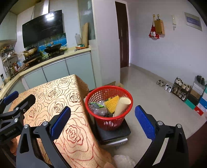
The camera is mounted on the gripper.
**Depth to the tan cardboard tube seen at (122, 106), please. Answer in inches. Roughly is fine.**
Around 12 in.

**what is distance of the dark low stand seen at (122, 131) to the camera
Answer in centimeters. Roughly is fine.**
About 37 cm from the camera.

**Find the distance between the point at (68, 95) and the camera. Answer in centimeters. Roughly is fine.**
37 cm from the camera.

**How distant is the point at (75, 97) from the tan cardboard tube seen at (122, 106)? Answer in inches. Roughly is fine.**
~9 in

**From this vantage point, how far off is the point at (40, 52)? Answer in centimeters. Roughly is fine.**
The depth is 112 cm.

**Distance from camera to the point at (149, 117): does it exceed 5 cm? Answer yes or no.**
Yes

